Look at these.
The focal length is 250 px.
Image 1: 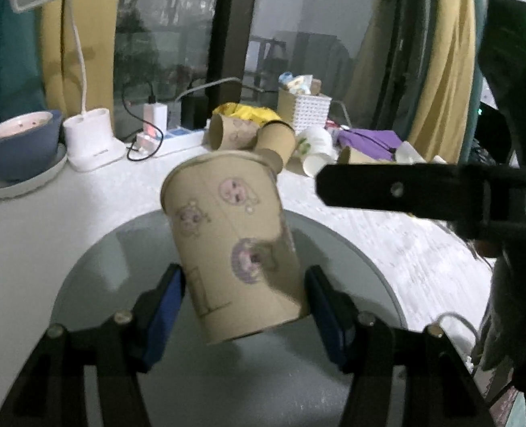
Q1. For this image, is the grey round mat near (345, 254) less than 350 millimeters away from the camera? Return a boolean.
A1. true

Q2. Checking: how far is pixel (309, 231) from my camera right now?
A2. 289 millimeters

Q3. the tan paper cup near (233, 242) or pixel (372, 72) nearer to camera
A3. the tan paper cup near (233, 242)

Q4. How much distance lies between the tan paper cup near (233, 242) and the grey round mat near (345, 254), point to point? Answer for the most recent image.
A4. 198 millimeters

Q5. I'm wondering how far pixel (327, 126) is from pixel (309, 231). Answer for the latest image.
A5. 364 millimeters

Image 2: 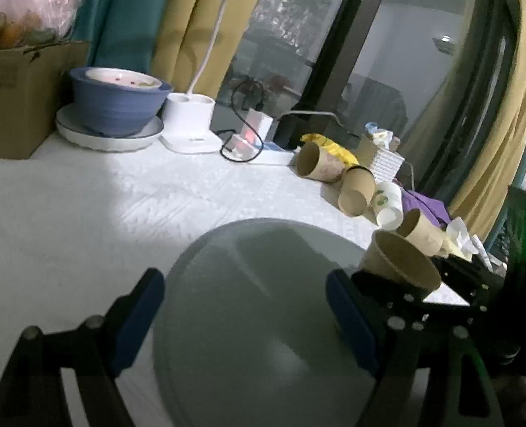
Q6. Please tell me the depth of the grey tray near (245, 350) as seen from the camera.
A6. 150 millimeters

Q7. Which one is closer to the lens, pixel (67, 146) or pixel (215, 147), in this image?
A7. pixel (67, 146)

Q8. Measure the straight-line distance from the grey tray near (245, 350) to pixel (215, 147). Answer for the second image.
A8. 333 millimeters

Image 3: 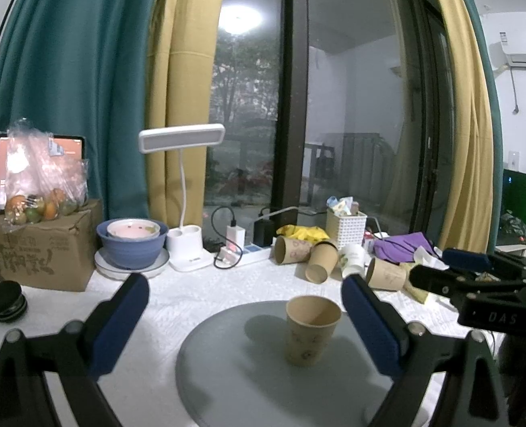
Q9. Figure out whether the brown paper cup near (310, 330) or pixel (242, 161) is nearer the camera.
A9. the brown paper cup near (310, 330)

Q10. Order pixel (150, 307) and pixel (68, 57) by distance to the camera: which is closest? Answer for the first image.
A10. pixel (150, 307)

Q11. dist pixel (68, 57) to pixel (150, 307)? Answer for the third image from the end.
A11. 434 millimeters

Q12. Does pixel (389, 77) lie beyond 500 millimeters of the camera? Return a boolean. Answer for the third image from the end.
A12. true

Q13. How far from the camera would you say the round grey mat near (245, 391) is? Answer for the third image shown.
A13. 239 millimeters

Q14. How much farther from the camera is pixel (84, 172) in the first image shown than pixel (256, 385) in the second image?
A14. 181 millimeters

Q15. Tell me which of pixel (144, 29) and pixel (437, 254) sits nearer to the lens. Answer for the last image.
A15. pixel (144, 29)

